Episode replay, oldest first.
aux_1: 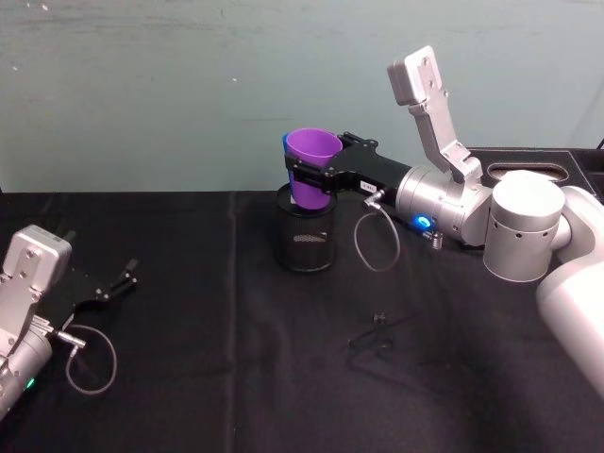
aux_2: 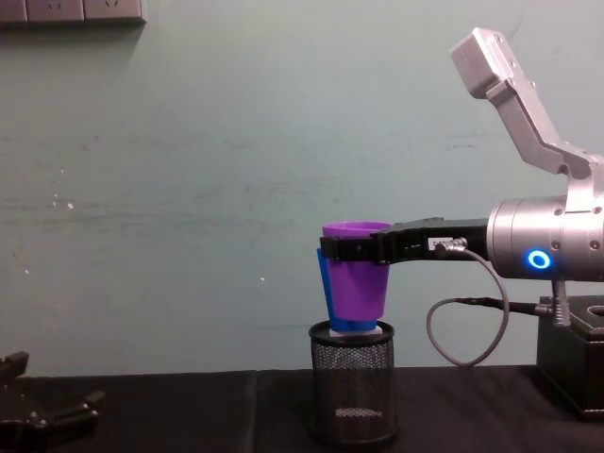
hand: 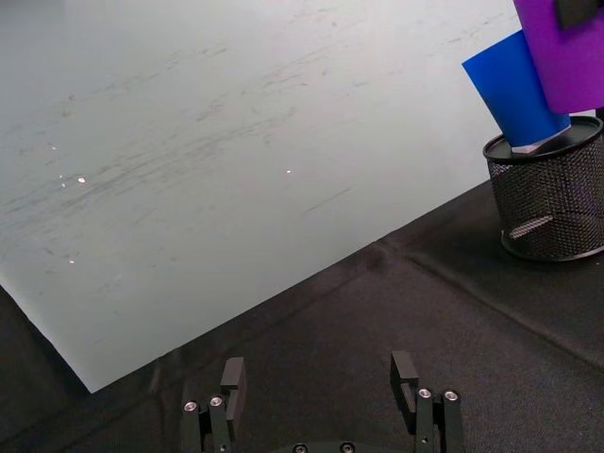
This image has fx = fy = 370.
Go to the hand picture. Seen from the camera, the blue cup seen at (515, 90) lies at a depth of 271mm.
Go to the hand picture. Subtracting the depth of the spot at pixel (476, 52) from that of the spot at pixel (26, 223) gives -181mm.
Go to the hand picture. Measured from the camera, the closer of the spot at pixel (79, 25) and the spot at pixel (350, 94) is the spot at pixel (79, 25).
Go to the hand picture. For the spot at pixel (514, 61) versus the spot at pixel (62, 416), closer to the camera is the spot at pixel (514, 61).
